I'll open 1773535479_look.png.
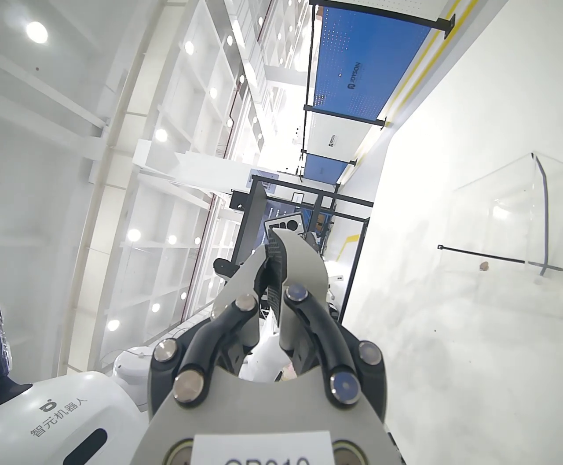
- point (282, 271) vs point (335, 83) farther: point (335, 83)
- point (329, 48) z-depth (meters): 1.55
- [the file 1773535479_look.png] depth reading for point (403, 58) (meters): 1.44
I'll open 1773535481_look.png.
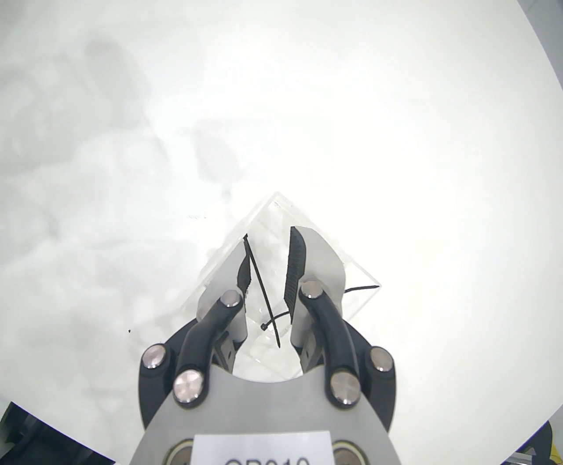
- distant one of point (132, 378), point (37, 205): point (132, 378)
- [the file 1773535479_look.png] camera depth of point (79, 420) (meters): 0.25
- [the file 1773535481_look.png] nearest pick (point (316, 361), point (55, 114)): point (316, 361)
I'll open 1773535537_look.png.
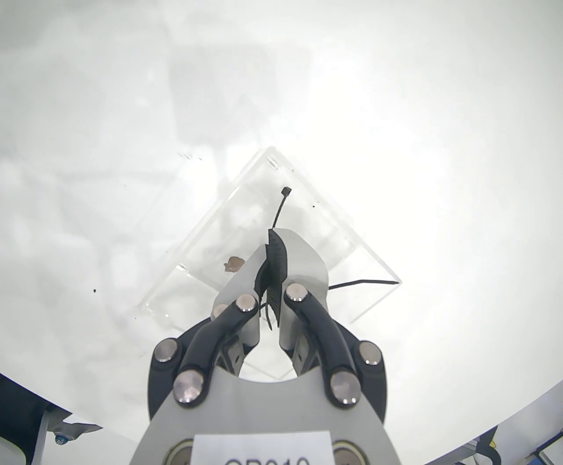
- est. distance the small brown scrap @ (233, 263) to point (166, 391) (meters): 0.09
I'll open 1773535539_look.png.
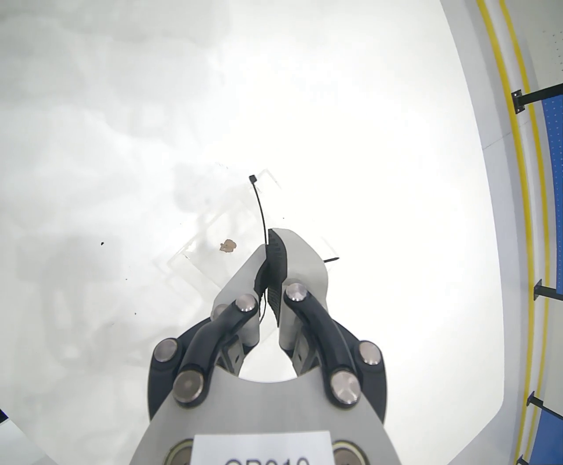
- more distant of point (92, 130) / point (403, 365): point (403, 365)
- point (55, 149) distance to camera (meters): 0.15
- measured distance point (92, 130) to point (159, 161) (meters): 0.05
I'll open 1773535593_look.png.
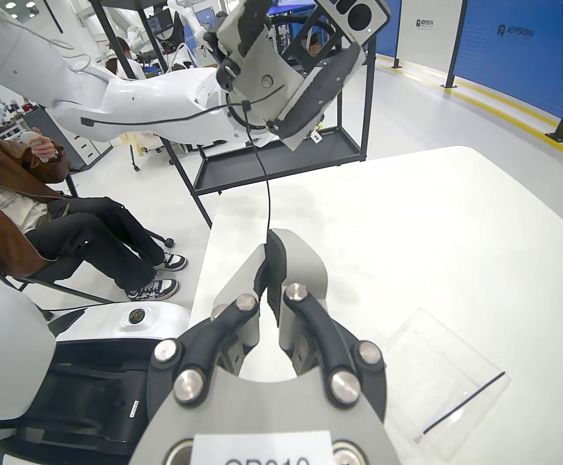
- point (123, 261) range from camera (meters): 0.76
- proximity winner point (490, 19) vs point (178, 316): point (178, 316)
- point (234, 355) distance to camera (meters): 0.08
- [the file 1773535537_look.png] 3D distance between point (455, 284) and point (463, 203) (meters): 0.07
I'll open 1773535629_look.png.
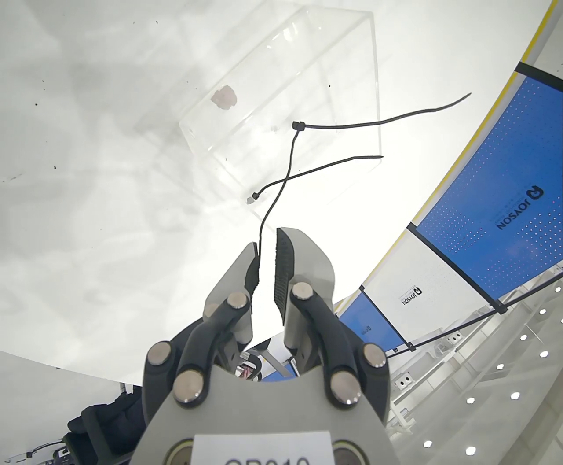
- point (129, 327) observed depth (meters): 0.23
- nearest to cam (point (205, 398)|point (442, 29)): point (205, 398)
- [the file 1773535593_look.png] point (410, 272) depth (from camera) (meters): 0.29
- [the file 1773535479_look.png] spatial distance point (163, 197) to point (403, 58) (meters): 3.58
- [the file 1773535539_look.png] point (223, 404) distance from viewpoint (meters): 0.06
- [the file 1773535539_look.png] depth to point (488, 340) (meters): 0.32
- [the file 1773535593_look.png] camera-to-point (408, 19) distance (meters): 1.60
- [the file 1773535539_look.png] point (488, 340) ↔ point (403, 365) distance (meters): 0.19
